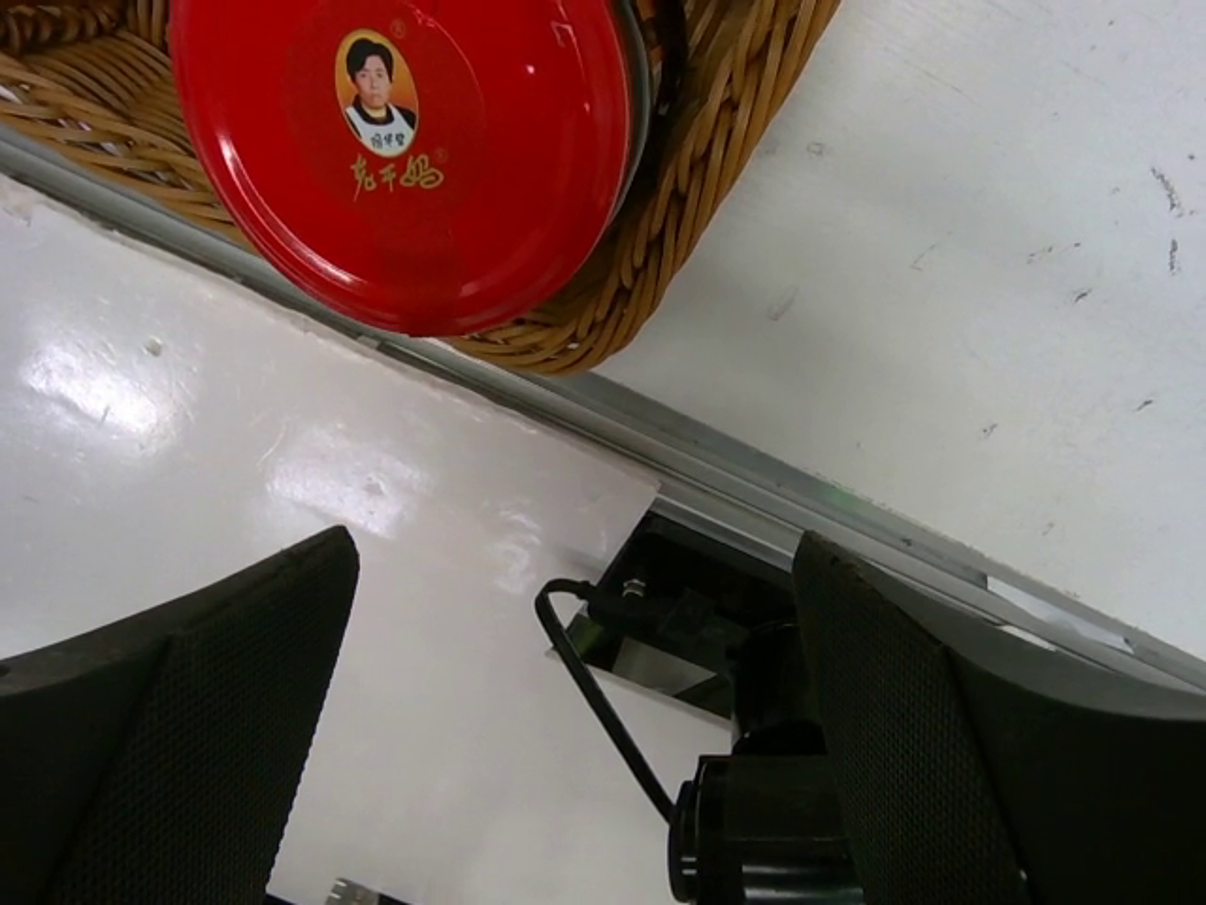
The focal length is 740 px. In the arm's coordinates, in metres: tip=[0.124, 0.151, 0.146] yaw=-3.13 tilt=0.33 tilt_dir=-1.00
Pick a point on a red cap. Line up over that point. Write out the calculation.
Red cap: at (421, 155)
Spot straight below the gripper: (656, 288)
Error right in the picture: about -0.018 m
Error up in the picture: about 0.075 m
Picture right, in the arm's axes = (cos(yaw), sin(yaw)) = (cos(-3.13), sin(-3.13)) = (-1.000, -0.012)
Picture up, in the arm's axes = (-sin(yaw), cos(yaw)) = (0.012, -1.000)
Move = error right * picture right + error up * picture up = -0.018 * (-1.000, -0.012) + 0.075 * (0.012, -1.000) = (0.019, -0.075) m
New position = tip + move = (0.124, 0.151) + (0.019, -0.075) = (0.143, 0.076) m
Distance to move = sqrt(0.019^2 + (-0.075)^2) = 0.077 m
Already lined up (within 0.02 m)? 0.077 >= 0.02, so no
